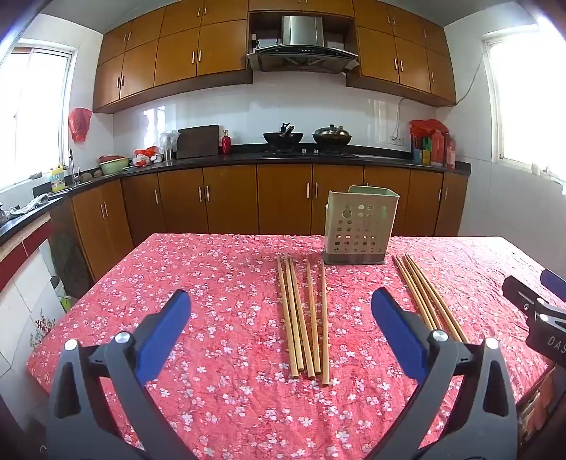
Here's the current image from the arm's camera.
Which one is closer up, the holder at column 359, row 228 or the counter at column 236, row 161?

the holder

